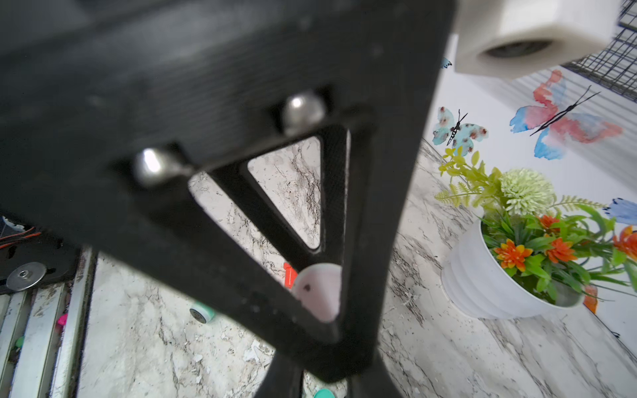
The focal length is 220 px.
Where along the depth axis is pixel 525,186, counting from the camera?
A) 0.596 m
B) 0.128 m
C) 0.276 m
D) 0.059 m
C

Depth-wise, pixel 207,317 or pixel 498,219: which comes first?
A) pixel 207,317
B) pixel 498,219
A

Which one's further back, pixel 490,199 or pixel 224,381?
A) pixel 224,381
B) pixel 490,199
B

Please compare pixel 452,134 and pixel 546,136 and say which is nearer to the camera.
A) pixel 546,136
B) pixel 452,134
A

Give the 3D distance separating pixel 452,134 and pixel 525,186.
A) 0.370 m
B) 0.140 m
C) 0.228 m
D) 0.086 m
A

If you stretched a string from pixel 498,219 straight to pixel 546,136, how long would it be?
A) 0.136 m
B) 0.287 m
B

